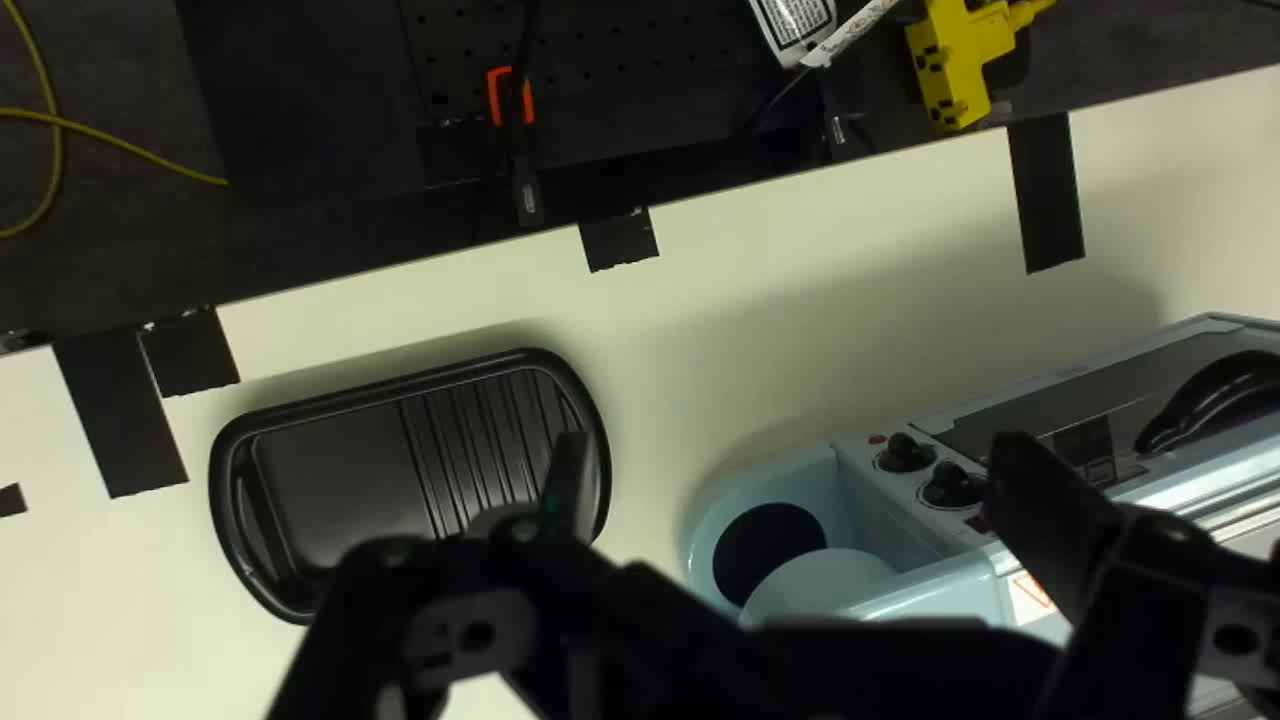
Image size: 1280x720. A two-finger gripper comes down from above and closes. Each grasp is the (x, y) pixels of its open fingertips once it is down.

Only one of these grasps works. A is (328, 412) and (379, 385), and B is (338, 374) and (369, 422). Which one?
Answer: B

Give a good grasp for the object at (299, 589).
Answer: [[332, 372], [375, 423]]

